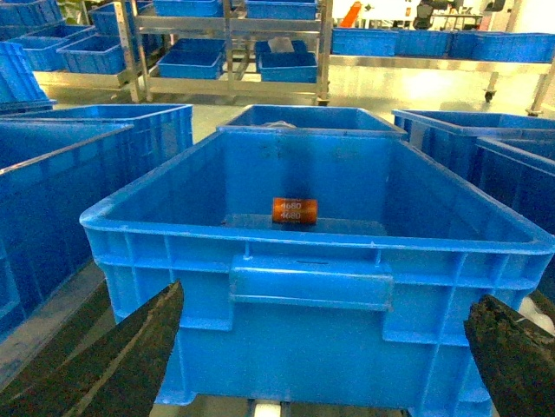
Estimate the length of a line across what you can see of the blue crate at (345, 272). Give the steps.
Actual size ≈ 29.6 cm
Endpoints: (94, 259), (537, 283)
Apparent size = sqrt((537 - 94)^2 + (283 - 259)^2) = 444 px
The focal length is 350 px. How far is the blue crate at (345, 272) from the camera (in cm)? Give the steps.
Depth = focal length * actual size / apparent size = 350 * 29.6 / 444 = 23.3 cm
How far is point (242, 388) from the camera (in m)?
0.281
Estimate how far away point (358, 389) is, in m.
0.273
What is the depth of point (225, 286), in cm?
23.6
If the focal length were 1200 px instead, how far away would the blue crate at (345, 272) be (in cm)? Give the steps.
Depth = focal length * actual size / apparent size = 1200 * 29.6 / 444 = 80.0 cm
